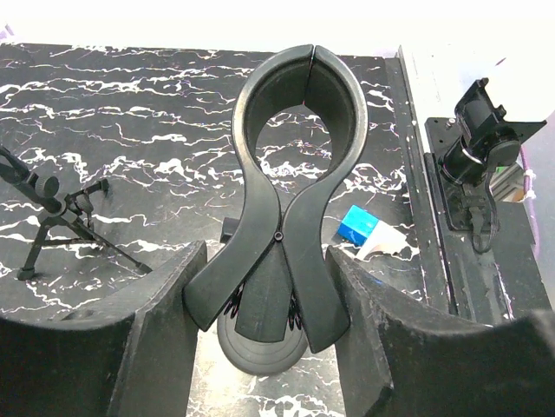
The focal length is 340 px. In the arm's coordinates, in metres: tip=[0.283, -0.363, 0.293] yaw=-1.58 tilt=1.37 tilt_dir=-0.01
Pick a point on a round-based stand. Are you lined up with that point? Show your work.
Round-based stand: at (257, 358)
Going straight down, the gripper lands at: (266, 252)
Offset right in the picture ~ -0.009 m
Offset up in the picture ~ -0.018 m
Picture right, in the arm's axes = (cos(yaw), sin(yaw)) = (cos(-1.58), sin(-1.58)) = (-0.009, -1.000)
Picture up, in the arm's axes = (-sin(yaw), cos(yaw)) = (1.000, -0.009)
Move = offset right * picture right + offset up * picture up = -0.009 * (-0.009, -1.000) + (-0.018) * (1.000, -0.009) = (-0.018, 0.009) m
Goal = tip + move = (0.283, -0.363) + (-0.018, 0.009) = (0.265, -0.354) m
Distance to move = sqrt((-0.018)**2 + 0.009**2) = 0.02012 m
Lined up (within 0.02 m)? 0.02012 >= 0.02, so no
